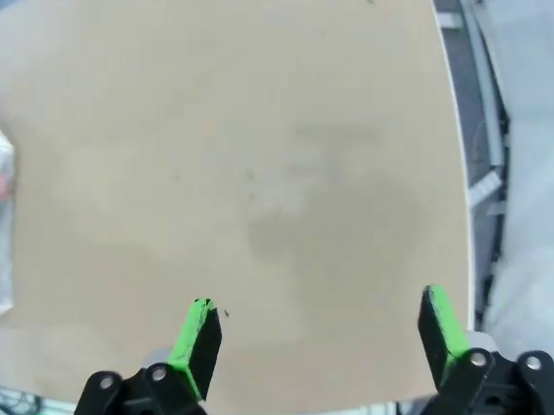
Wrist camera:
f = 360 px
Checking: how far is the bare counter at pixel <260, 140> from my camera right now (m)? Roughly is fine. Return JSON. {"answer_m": 0.36}
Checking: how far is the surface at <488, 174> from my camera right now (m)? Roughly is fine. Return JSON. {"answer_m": 1.13}
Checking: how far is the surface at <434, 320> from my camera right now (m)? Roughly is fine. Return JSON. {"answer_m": 0.10}
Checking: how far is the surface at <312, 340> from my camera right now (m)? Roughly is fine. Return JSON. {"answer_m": 0.38}
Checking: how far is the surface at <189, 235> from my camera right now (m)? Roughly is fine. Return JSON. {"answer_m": 0.38}
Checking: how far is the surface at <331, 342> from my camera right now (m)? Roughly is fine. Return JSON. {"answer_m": 0.38}
